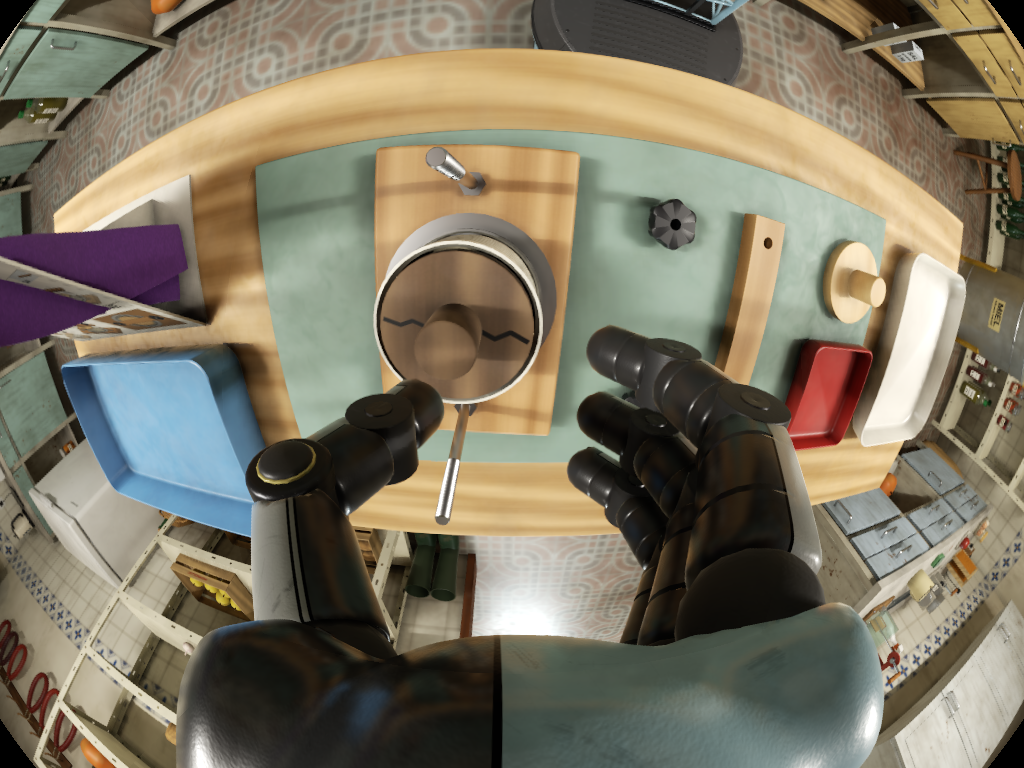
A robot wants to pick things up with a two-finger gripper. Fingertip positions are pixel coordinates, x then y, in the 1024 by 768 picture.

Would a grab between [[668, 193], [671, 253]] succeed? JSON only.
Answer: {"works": true}

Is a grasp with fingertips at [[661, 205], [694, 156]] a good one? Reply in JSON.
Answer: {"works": false, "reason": "finger_hits_object"}

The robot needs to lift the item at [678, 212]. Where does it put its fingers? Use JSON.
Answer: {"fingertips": [[663, 259], [668, 188]]}

